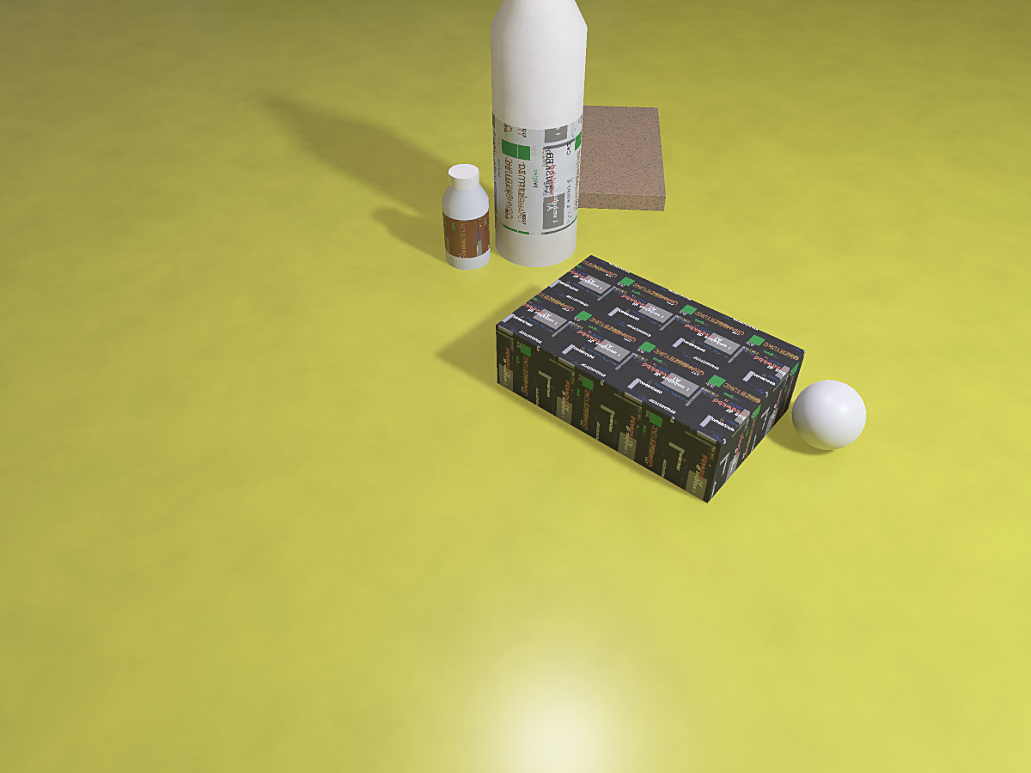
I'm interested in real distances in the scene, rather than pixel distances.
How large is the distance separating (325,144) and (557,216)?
0.402 m

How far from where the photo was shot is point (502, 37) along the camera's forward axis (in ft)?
2.446

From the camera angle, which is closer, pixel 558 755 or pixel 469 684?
pixel 558 755

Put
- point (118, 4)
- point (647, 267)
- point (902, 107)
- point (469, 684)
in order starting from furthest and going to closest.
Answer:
point (118, 4) > point (902, 107) > point (647, 267) > point (469, 684)

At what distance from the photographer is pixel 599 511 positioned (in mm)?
653

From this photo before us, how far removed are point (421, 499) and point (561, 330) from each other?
0.596 feet

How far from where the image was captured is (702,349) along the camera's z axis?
0.689m

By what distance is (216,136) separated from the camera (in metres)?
1.115

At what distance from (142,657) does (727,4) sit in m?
1.386

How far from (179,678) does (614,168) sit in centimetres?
72.2

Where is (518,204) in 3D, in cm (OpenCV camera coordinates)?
(0.3, -18.2, 84.7)

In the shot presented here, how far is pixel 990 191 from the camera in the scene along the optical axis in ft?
3.294

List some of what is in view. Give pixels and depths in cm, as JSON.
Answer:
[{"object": "box", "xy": [621, 159], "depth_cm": 102.2}]

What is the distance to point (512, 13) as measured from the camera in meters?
0.736

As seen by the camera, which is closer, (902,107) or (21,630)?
(21,630)

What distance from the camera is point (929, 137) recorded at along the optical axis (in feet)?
3.622

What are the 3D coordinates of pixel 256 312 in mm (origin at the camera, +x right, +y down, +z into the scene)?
(-257, -74, 839)

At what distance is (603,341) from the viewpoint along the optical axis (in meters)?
0.696
